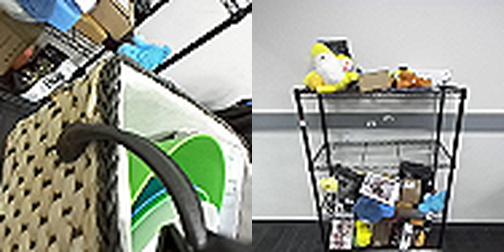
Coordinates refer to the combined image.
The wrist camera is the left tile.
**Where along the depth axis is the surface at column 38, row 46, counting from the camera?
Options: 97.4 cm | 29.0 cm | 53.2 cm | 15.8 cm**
97.4 cm

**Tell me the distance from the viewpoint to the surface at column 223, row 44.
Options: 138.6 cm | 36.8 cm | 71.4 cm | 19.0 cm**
138.6 cm

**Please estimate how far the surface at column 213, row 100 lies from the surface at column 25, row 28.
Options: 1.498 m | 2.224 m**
1.498 m

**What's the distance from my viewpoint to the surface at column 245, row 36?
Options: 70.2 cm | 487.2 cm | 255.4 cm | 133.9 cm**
133.9 cm

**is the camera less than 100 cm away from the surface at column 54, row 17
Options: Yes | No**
Yes

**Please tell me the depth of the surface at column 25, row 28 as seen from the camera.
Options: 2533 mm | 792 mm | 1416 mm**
792 mm

